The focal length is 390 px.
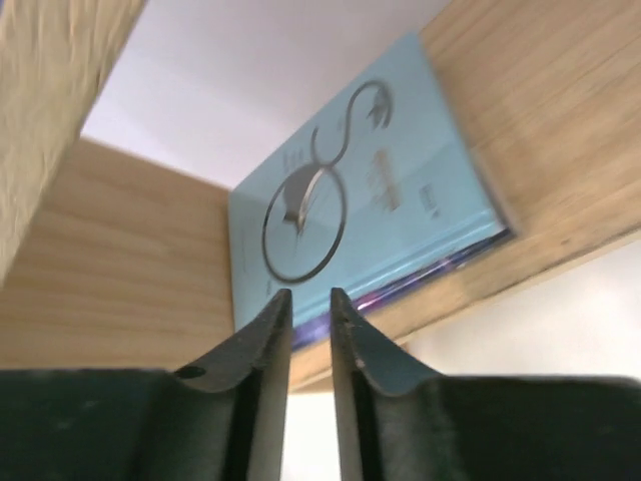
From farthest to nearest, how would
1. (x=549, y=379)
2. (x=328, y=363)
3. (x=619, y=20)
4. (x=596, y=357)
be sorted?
(x=596, y=357) > (x=328, y=363) > (x=619, y=20) > (x=549, y=379)

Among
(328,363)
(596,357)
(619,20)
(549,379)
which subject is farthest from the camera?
(596,357)

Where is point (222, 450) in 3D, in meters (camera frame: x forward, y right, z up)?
(0.047, -0.012, -0.025)

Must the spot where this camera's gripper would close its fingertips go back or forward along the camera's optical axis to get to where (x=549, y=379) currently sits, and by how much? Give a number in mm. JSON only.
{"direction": "back", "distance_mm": 115}

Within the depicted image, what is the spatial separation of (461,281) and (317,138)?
0.148 metres

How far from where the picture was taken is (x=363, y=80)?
27.3 cm

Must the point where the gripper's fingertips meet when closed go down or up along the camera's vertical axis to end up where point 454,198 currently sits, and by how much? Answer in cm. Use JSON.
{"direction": "up", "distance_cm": 4.3}

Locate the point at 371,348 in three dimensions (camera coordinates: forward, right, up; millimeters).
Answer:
(89, 12, -24)

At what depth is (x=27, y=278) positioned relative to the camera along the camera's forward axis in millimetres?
231

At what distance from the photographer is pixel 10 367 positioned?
20.5 centimetres

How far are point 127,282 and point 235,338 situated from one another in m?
0.212

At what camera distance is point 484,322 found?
1.376 feet

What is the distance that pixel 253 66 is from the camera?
445mm

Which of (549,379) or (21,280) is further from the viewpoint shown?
(21,280)

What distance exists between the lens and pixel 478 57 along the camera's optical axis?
0.814ft

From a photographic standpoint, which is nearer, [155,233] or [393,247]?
[393,247]

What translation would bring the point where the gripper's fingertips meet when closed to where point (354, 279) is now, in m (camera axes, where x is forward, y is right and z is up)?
(0.090, 0.024, -0.001)

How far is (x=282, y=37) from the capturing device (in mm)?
421

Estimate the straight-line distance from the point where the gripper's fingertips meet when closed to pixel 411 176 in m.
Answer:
0.111

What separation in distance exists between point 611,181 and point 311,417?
1.626 feet

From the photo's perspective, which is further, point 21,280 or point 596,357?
point 596,357

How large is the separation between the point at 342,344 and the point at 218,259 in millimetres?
264

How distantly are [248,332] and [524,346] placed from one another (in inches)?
14.56

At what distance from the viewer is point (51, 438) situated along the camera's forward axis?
30 mm

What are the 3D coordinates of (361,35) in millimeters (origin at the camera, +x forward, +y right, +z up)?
(435, 45, 233)

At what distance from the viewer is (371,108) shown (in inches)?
10.29

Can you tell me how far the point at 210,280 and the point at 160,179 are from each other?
0.326 feet
